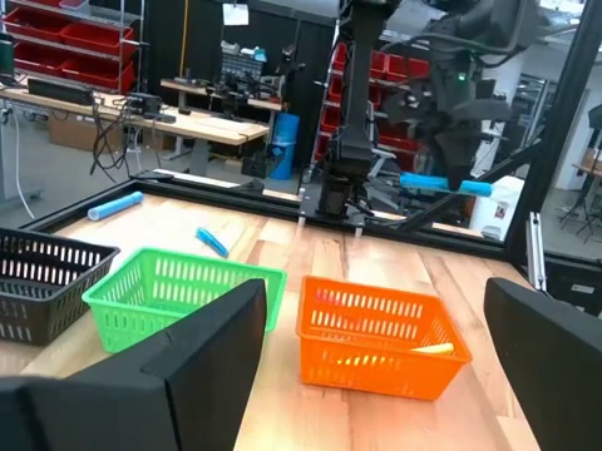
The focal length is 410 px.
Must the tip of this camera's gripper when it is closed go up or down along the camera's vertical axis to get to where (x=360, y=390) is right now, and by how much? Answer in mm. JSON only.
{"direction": "down", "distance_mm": 127}

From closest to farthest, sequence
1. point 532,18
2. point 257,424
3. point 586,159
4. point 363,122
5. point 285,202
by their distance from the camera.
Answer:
point 257,424 < point 532,18 < point 363,122 < point 285,202 < point 586,159

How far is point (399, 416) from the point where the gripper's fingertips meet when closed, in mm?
278

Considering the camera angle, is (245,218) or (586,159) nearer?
(245,218)

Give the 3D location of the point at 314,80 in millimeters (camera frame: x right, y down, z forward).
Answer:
(128, -1333, 3752)

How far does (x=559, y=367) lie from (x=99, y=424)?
7.5cm

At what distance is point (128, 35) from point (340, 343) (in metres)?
4.171

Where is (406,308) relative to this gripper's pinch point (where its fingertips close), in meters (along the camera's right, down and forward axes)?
(0.095, 0.071, 0.327)

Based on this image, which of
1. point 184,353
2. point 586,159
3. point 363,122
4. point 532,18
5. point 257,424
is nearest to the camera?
point 184,353

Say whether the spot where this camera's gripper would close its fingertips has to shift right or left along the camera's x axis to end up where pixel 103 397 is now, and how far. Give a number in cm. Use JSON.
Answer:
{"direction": "left", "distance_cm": 4.3}

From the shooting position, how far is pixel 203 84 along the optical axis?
355.2cm

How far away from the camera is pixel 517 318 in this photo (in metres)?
0.086

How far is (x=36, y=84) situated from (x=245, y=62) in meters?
1.976

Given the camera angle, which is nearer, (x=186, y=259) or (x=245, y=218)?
(x=186, y=259)

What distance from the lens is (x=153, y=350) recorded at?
69mm

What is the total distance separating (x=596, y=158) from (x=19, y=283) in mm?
4432

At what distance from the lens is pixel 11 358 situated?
337mm

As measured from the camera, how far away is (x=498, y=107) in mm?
416

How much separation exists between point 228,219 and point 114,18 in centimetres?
384.6

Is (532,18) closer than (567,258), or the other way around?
(532,18)

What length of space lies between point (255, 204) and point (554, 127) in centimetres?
56.0

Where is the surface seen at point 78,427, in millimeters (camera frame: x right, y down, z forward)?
(-23, 21, 44)

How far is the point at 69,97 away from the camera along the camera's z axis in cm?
202.9

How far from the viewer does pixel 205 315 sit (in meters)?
0.083

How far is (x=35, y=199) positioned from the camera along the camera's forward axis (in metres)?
2.609

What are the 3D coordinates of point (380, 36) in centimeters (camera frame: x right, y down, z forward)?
(14.0, -33.1, 70.2)

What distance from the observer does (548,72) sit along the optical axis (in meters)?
3.575
